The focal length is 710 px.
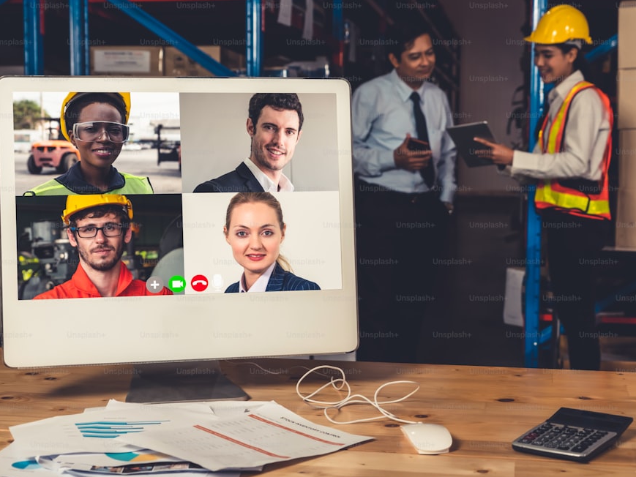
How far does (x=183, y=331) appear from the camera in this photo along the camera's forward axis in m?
1.18

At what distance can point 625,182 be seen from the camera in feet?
9.93

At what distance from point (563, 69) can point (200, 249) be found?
7.20ft

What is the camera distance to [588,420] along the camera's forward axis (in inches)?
41.7

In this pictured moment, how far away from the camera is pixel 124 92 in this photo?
3.81 ft

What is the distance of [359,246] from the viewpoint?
358cm

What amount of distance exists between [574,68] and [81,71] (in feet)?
6.38

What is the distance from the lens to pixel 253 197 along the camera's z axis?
3.92ft

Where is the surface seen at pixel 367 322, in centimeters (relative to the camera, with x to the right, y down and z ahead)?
(24, 41, 348)

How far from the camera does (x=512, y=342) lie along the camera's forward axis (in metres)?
4.42

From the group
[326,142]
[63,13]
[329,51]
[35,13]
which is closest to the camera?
[326,142]

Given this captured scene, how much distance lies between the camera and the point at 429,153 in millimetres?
3122

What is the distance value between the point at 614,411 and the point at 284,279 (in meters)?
0.58

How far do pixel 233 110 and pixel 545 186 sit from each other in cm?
205

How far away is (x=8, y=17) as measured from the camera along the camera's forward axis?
10.8ft

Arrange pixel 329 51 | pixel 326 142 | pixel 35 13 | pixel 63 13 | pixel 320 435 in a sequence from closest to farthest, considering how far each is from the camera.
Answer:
pixel 320 435 < pixel 326 142 < pixel 35 13 < pixel 63 13 < pixel 329 51

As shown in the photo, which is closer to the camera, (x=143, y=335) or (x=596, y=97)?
(x=143, y=335)

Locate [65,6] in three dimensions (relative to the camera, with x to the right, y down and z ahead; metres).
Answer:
(-1.08, -0.99, 3.03)

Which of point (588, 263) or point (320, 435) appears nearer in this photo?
point (320, 435)

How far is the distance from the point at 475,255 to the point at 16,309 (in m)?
6.75

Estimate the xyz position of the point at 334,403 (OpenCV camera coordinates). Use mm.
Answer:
(27, 274, 1180)

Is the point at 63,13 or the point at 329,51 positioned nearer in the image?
the point at 63,13

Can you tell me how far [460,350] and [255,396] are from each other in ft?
10.4
